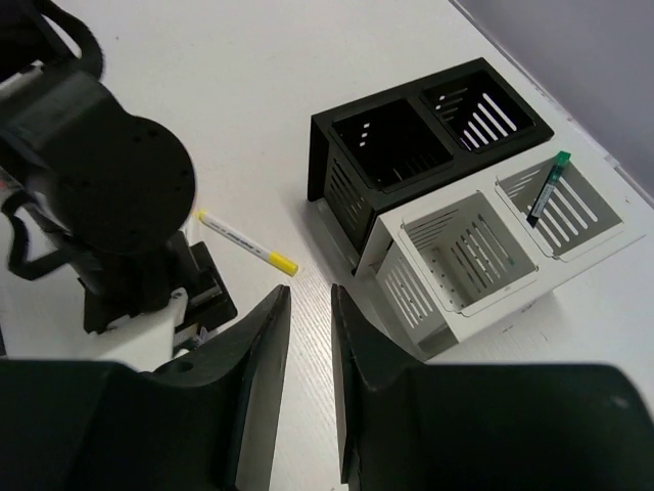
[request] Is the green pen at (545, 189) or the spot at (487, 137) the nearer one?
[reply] The green pen at (545, 189).
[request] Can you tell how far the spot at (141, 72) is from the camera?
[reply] 52.3 cm.
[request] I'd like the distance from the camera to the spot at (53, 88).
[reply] 14.3 cm.
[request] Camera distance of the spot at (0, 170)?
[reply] 18.3 cm.
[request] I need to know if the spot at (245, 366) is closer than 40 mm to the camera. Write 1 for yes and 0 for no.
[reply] 0
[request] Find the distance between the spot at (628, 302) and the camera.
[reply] 42.9 cm.
